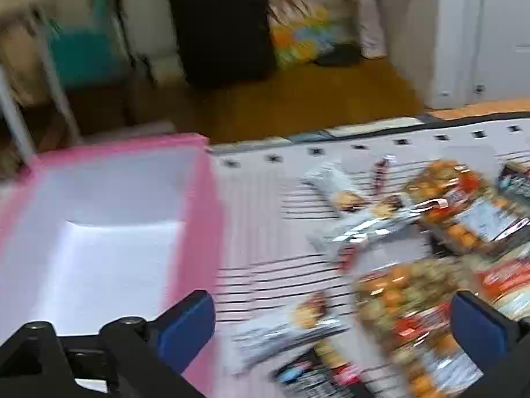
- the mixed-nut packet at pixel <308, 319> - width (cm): 3
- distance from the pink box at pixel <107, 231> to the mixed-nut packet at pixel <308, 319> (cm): 26
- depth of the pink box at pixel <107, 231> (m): 0.44
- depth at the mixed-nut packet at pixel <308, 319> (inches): 13
